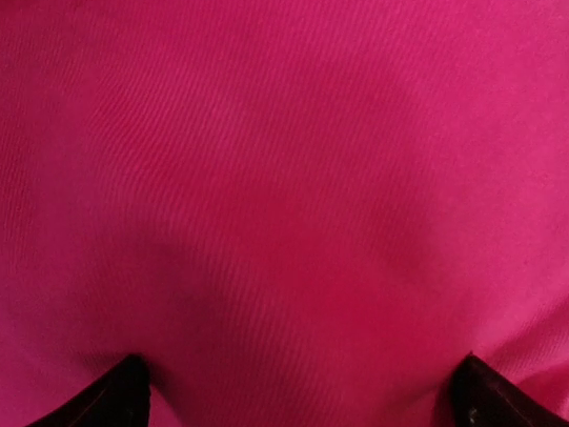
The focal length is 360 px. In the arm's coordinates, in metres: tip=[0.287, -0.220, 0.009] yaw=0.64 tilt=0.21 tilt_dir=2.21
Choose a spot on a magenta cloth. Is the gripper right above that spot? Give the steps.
Magenta cloth: at (302, 161)
Where the gripper would land: (300, 379)
Gap right in the image ≈ 0.000 m
Gap up in the image ≈ 0.061 m
Image right, in the arm's axes = (cos(yaw), sin(yaw)) = (cos(0.64), sin(0.64)) = (0.802, 0.597)
Image up, in the arm's axes = (-sin(yaw), cos(yaw)) = (-0.597, 0.802)
Move = gap right × image right + gap up × image up = 0.000 × (0.802, 0.597) + 0.061 × (-0.597, 0.802) = (-0.036, 0.049) m
New position = tip + move = (0.287, -0.220) + (-0.036, 0.049) = (0.251, -0.171) m
Length of the move = √((-0.036)² + 0.049²) = 0.061 m
Lined up (within 0.02 m)? 0.061 ≥ 0.02, so no
